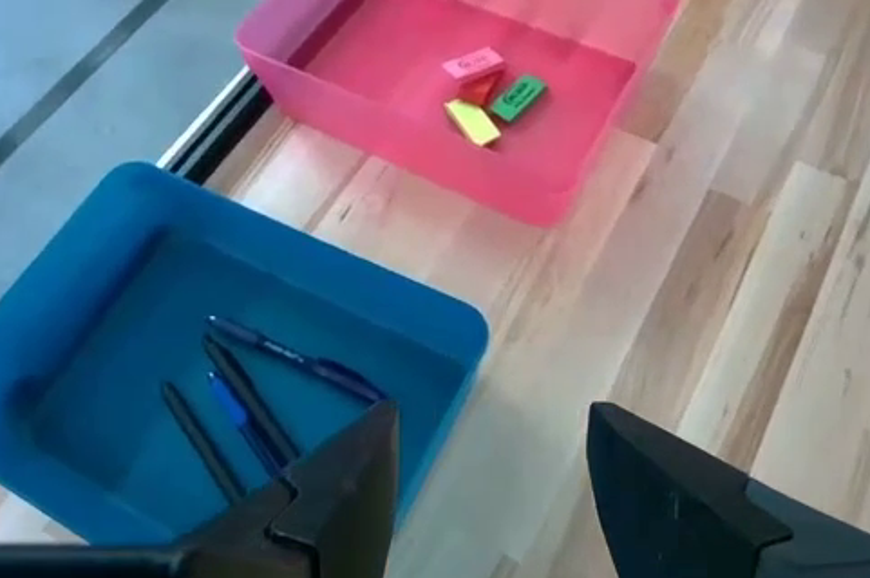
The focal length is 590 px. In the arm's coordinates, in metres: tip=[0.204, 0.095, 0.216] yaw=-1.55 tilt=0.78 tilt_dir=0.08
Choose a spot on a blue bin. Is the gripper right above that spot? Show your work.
Blue bin: at (38, 403)
Spot straight below the gripper: (499, 541)
Gap right in the picture ≈ -0.285 m
Gap up in the picture ≈ 0.083 m
Picture right, in the arm's axes = (cos(yaw), sin(yaw)) = (cos(-1.55), sin(-1.55)) = (0.021, -1.000)
Picture up, in the arm's axes = (-sin(yaw), cos(yaw)) = (1.000, 0.021)
Move = gap right * picture right + gap up * picture up = -0.285 * (0.021, -1.000) + 0.083 * (1.000, 0.021) = (0.077, 0.287) m
Target = tip + move = (0.204, 0.095) + (0.077, 0.287) = (0.281, 0.382) m
Distance to move = sqrt(0.077^2 + 0.287^2) = 0.297 m
Lined up (within 0.02 m)? 0.297 >= 0.02, so no
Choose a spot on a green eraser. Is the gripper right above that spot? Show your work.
Green eraser: at (529, 87)
Spot straight below the gripper: (499, 541)
Gap right in the picture ≈ 0.035 m
Gap up in the picture ≈ 0.318 m
Picture right, in the arm's axes = (cos(yaw), sin(yaw)) = (cos(-1.55), sin(-1.55)) = (0.021, -1.000)
Picture up, in the arm's axes = (-sin(yaw), cos(yaw)) = (1.000, 0.021)
Move = gap right * picture right + gap up * picture up = 0.035 * (0.021, -1.000) + 0.318 * (1.000, 0.021) = (0.319, -0.028) m
Target = tip + move = (0.204, 0.095) + (0.319, -0.028) = (0.523, 0.067) m
Distance to move = sqrt(0.319^2 + (-0.028)^2) = 0.320 m
Lined up (within 0.02 m)? 0.320 >= 0.02, so no
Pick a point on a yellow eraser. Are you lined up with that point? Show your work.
Yellow eraser: at (469, 116)
Spot straight below the gripper: (499, 541)
Gap right in the picture ≈ -0.011 m
Gap up in the picture ≈ 0.295 m
Picture right, in the arm's axes = (cos(yaw), sin(yaw)) = (cos(-1.55), sin(-1.55)) = (0.021, -1.000)
Picture up, in the arm's axes = (-sin(yaw), cos(yaw)) = (1.000, 0.021)
Move = gap right * picture right + gap up * picture up = -0.011 * (0.021, -1.000) + 0.295 * (1.000, 0.021) = (0.295, 0.017) m
Target = tip + move = (0.204, 0.095) + (0.295, 0.017) = (0.499, 0.112) m
Distance to move = sqrt(0.295^2 + 0.017^2) = 0.295 m
Lined up (within 0.02 m)? 0.295 >= 0.02, so no
